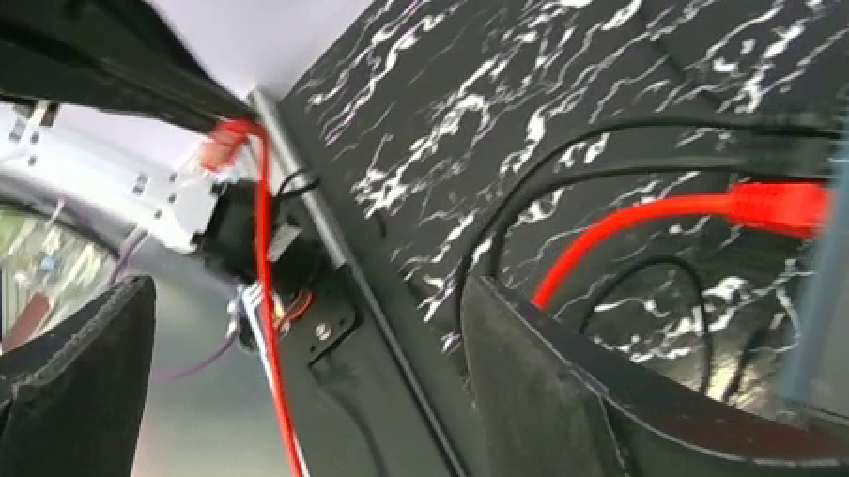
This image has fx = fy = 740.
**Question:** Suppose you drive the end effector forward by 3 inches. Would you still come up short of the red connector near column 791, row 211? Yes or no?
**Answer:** No.

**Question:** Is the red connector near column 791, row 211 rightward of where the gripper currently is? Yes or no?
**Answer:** Yes.

